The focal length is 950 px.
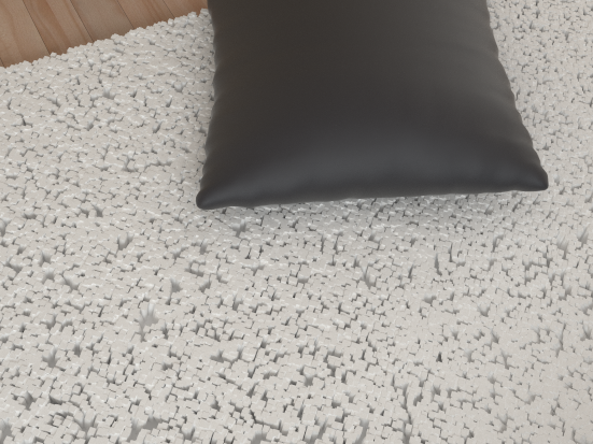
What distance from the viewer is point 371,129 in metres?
1.54

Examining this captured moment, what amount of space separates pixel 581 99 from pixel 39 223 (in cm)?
103

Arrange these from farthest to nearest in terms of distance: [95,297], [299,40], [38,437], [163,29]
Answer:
[163,29]
[299,40]
[95,297]
[38,437]

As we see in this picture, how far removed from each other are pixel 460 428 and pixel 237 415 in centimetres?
32

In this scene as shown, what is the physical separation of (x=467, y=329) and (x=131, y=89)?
0.73 m

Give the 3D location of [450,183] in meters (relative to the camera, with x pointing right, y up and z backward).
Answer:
(0.25, 0.06, -1.56)

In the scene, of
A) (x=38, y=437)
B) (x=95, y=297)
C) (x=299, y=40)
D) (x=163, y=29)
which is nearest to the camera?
(x=38, y=437)

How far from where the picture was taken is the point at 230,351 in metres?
1.47

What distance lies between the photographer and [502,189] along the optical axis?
5.17ft

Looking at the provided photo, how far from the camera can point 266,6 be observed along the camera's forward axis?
1.70m

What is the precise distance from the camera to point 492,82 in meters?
1.62

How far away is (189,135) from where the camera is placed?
5.57 feet

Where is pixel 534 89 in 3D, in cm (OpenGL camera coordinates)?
(47, 26, -183)

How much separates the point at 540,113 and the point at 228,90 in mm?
613

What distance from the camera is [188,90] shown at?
1763 millimetres

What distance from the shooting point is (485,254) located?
160 centimetres

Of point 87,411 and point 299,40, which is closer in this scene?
point 87,411

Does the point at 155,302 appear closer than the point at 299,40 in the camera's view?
Yes

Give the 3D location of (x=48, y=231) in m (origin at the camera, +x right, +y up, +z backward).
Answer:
(-0.39, -0.01, -1.56)

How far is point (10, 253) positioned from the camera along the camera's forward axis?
1538 mm

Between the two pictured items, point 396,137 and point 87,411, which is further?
point 396,137

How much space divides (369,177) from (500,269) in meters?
0.27

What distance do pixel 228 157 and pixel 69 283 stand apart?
31cm
